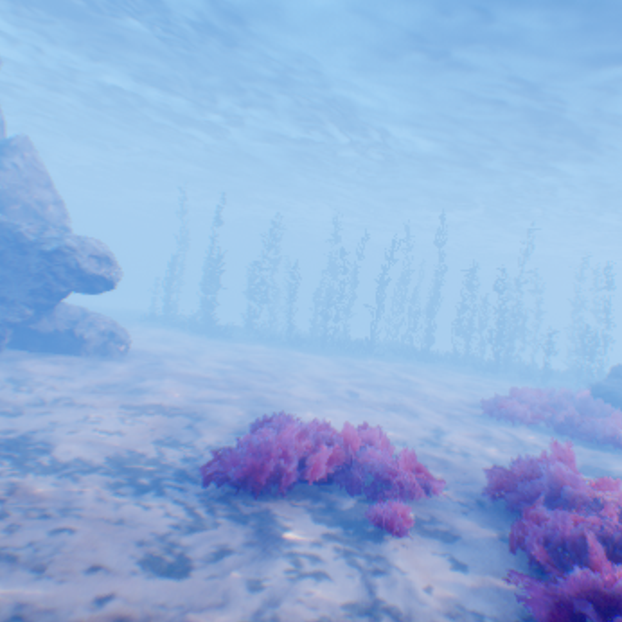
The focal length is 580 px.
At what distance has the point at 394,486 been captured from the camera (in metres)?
6.70

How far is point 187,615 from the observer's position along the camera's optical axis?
3971mm

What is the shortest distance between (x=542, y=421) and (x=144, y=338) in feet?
48.6

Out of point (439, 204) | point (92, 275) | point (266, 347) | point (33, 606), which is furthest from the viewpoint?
point (439, 204)

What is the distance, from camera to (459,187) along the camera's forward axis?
42.4 m

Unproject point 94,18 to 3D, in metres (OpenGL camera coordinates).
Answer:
(-8.89, 12.37, -24.85)

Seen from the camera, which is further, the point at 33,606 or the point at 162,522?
the point at 162,522

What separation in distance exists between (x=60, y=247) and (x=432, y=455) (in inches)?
390

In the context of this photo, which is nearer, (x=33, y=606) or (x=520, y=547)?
(x=33, y=606)

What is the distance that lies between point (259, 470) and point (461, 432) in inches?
248

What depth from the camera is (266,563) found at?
15.7 ft

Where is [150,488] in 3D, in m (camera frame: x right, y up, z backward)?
(-1.57, -1.77, -6.31)

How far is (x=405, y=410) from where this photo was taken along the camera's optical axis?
13283 mm

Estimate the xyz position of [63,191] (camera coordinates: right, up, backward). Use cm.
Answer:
(-3233, 1645, -8174)

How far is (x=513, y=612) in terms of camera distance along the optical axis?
432 cm

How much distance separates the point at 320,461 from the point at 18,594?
3177 millimetres

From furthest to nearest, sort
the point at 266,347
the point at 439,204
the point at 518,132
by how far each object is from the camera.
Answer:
the point at 439,204 → the point at 518,132 → the point at 266,347

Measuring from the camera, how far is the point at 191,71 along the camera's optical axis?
2870cm

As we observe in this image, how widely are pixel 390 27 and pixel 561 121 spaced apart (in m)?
10.8

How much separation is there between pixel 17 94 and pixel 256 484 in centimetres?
3995

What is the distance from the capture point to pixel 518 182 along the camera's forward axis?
3795 centimetres

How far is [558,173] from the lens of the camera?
3424 centimetres

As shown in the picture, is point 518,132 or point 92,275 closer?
point 92,275
